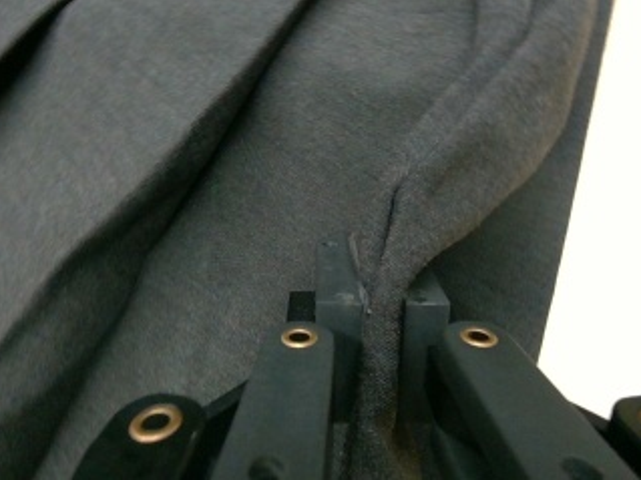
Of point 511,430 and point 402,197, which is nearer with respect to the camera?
point 511,430

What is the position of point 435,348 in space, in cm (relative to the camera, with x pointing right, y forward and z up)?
(1.9, 7.3, -1.8)

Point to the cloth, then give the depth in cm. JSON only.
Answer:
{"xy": [400, 227], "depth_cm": 8.7}

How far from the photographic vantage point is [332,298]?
0.079 m

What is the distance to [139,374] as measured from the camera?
0.133m

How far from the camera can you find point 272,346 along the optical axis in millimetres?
70

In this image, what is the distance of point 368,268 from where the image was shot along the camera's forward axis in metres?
0.089

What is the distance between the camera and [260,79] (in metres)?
0.156

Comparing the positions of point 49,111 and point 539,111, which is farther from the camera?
point 49,111

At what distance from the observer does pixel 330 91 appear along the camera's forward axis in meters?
0.136

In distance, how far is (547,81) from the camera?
0.093 meters

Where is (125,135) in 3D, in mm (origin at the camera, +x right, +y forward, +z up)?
(-65, 145, 35)

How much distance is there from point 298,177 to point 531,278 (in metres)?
0.071

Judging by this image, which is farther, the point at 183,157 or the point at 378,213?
the point at 183,157

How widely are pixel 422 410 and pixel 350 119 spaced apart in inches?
3.34

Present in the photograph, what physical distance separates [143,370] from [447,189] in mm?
104

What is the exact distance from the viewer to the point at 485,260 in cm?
10.3
